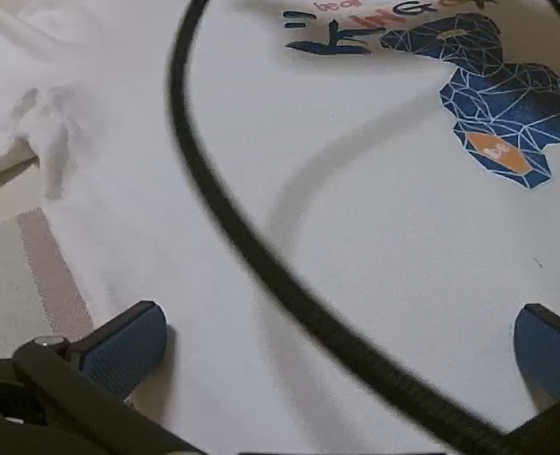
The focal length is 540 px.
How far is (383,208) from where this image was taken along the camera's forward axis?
0.596 feet

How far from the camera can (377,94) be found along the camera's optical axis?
223 millimetres

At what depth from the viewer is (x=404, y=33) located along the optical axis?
0.843 ft

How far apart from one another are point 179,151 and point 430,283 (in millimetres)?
105

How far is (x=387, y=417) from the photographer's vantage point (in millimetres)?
135

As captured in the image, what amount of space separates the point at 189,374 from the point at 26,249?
8.2 centimetres

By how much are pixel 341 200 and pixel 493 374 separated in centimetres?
7.9

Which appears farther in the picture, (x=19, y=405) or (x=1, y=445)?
(x=19, y=405)

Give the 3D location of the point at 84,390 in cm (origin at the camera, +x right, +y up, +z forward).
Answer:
(-3.2, -2.7, 8.1)

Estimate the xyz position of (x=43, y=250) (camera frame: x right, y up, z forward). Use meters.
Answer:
(-0.084, -0.009, 0.178)

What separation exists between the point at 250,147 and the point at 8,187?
0.10m

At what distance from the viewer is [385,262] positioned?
167 mm

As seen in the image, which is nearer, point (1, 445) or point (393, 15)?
point (1, 445)

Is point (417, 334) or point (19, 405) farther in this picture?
point (417, 334)

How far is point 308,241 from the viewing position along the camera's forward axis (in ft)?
0.57

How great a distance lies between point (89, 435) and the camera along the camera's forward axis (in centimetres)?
7.1

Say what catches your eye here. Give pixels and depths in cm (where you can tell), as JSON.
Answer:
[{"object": "black cable", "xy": [183, 125]}, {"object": "white long-sleeved shirt", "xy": [347, 156], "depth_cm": 19.9}]

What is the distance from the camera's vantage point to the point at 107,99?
0.736ft
